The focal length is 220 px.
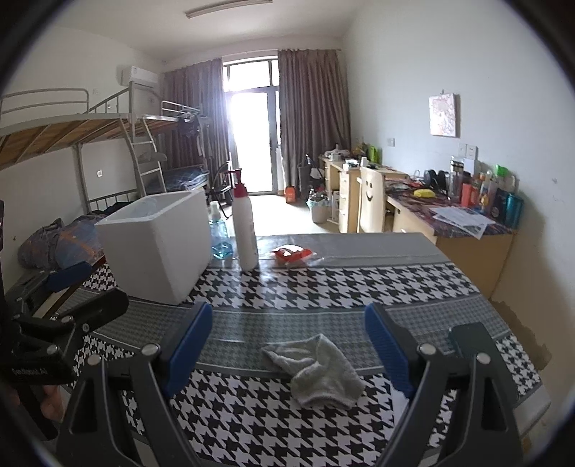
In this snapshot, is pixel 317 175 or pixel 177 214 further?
pixel 317 175

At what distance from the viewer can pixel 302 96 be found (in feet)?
10.056

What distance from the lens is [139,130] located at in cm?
212.1

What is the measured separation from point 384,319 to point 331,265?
13.78 inches

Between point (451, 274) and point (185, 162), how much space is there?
163.85 inches

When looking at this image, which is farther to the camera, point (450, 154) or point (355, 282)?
point (450, 154)

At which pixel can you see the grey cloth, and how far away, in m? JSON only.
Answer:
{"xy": [316, 370], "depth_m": 0.210}

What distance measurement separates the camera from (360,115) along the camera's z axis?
2642mm

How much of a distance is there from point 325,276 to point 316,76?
3838 mm

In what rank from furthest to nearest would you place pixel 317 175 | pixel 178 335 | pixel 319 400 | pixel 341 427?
pixel 317 175
pixel 319 400
pixel 341 427
pixel 178 335

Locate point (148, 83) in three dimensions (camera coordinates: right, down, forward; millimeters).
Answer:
(-2351, -2726, 2396)

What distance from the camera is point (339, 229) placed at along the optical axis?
89.99 inches

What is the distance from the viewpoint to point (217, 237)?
0.473 m

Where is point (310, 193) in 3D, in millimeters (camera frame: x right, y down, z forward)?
(316, -708, 2964)

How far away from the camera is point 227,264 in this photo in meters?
0.462

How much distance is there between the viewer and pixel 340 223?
2220 millimetres

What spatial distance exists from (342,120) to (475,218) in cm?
323.6

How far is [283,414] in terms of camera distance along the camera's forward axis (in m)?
0.180

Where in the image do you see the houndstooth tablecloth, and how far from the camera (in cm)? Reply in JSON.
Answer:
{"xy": [323, 287], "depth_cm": 37.7}
